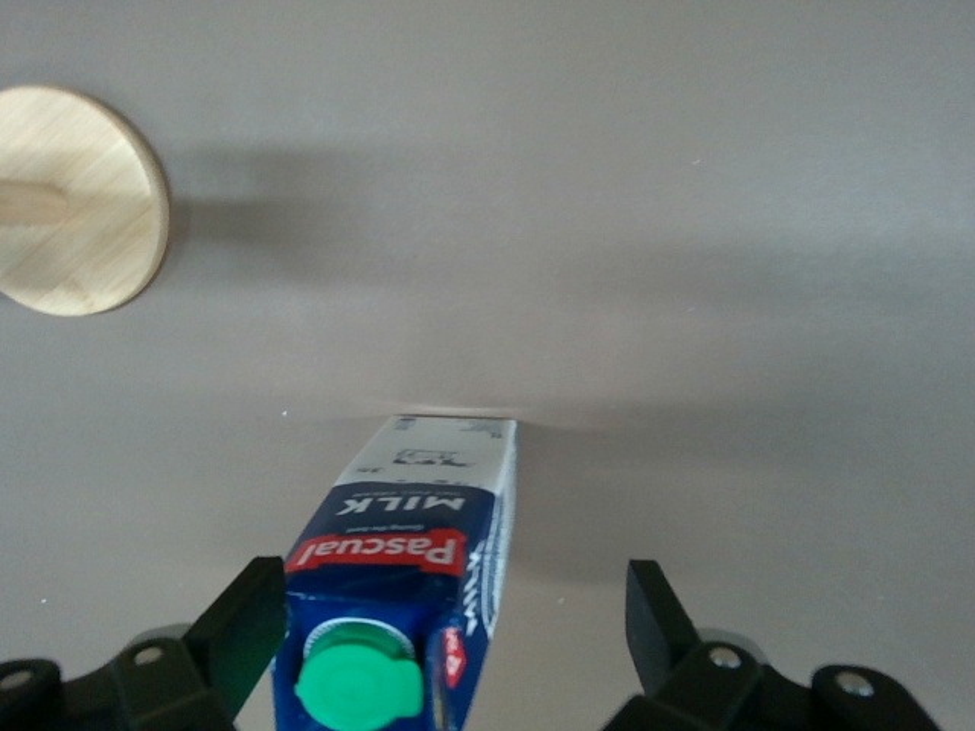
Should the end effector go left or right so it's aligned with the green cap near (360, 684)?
left
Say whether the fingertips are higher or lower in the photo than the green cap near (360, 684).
higher
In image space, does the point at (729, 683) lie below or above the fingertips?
below
